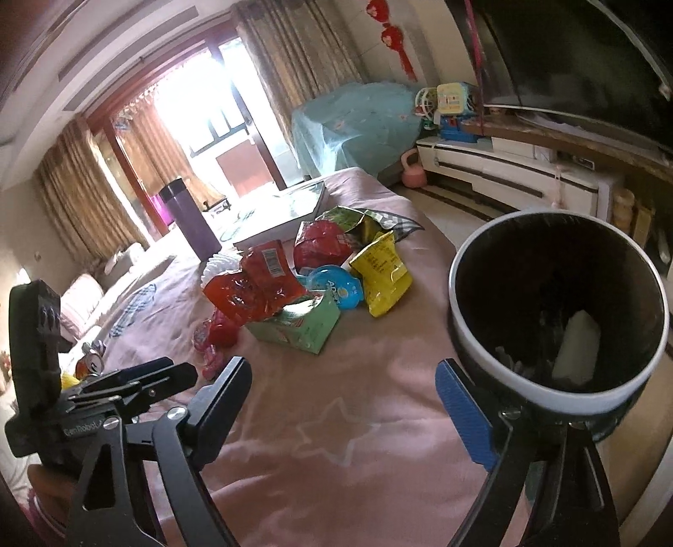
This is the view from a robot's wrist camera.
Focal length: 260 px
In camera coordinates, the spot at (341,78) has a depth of 182 cm.
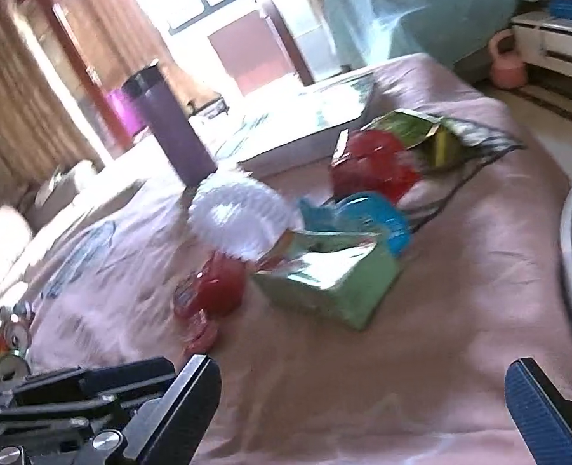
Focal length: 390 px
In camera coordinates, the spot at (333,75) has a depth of 239 cm.
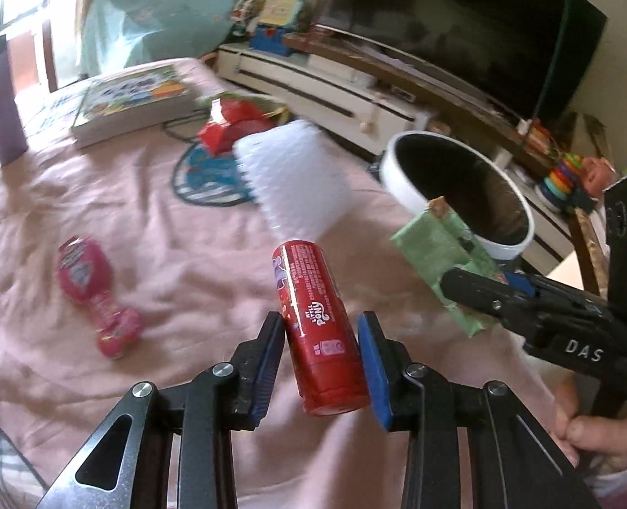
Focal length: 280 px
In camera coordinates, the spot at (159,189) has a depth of 21 cm.
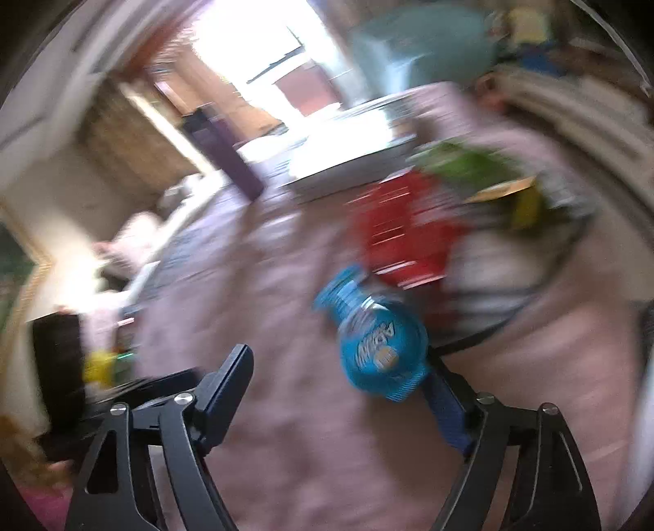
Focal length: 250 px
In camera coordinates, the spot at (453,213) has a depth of 16 cm.
